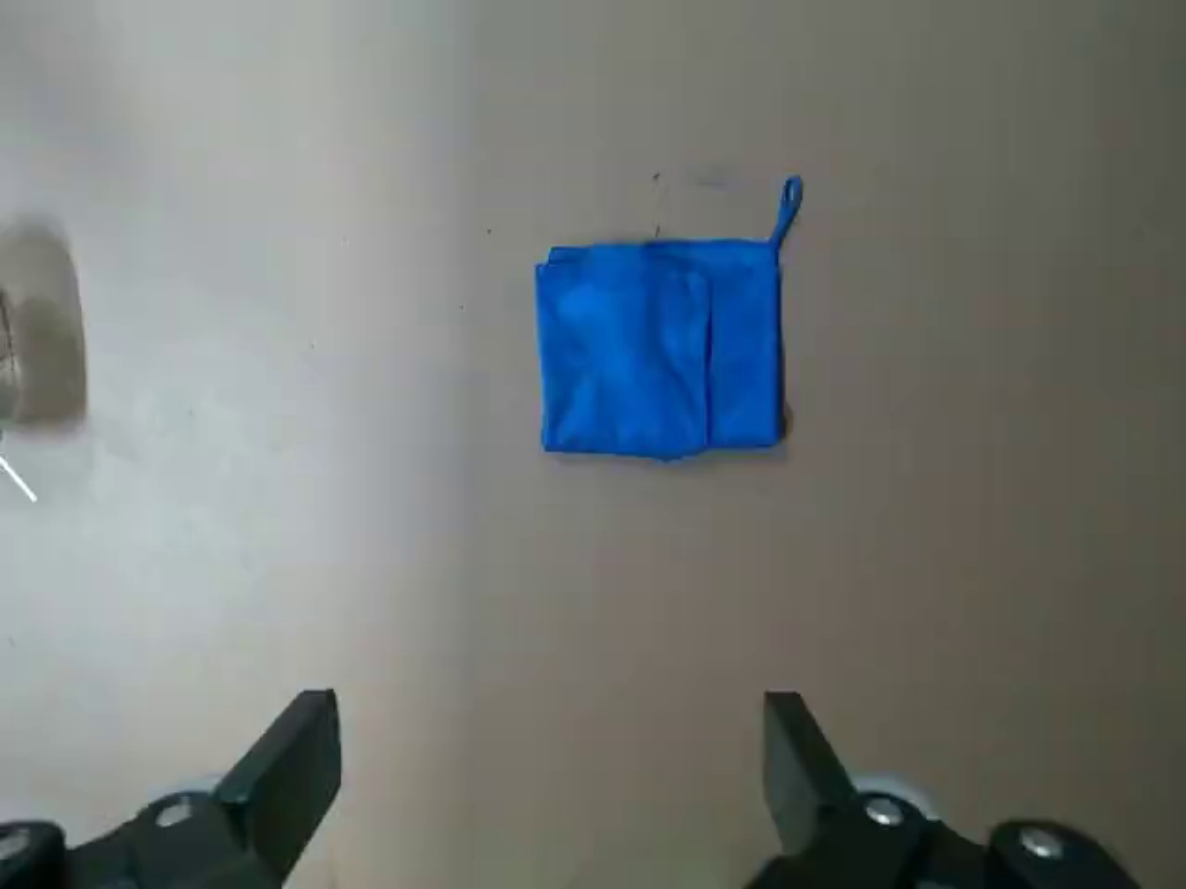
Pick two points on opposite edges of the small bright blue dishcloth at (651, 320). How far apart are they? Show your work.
Actual size: about 16.9 cm
Opposite edges: (539, 325), (779, 315)
Apparent size = sqrt((779 - 539)^2 + (325 - 315)^2) = 240 px
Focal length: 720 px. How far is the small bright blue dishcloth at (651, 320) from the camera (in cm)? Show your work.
Distance = focal length * actual size / apparent size = 720 * 16.9 / 240 = 50.7 cm
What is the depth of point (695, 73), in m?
0.48
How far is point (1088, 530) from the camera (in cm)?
52.5
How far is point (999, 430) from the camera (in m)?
0.51
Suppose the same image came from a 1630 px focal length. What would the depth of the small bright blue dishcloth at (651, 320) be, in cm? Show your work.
Distance = focal length * actual size / apparent size = 1630 * 16.9 / 240 = 114.8 cm
